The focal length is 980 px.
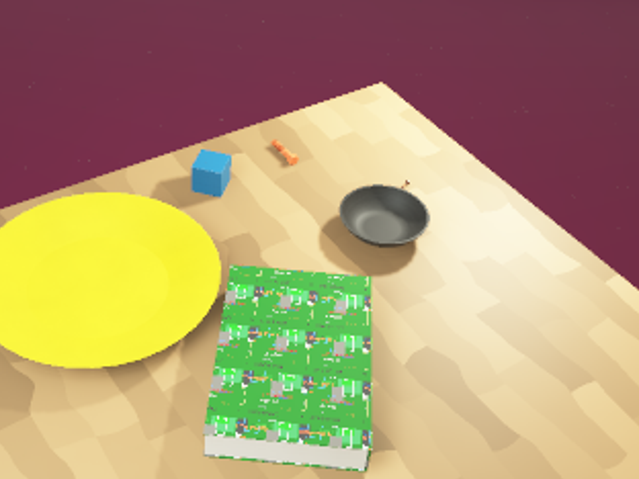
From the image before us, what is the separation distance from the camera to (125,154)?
2.578 m

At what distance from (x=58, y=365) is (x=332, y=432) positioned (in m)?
0.263

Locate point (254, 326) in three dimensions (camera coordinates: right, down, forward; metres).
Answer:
(-0.064, 0.084, 0.942)

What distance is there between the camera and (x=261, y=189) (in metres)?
1.147

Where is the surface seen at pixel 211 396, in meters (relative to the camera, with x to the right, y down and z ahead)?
(-0.098, 0.140, 0.876)

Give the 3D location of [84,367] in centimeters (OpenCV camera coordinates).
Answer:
(-21.9, 11.9, 90.0)

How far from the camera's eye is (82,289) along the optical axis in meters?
1.000

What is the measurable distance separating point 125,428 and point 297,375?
6.45 inches

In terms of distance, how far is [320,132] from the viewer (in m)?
1.240

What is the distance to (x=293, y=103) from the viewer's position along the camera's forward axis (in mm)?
2809

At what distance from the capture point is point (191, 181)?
1125mm

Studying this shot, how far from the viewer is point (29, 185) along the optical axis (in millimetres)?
2456

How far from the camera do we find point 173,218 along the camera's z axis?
106.8 centimetres

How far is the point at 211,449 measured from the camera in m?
0.863
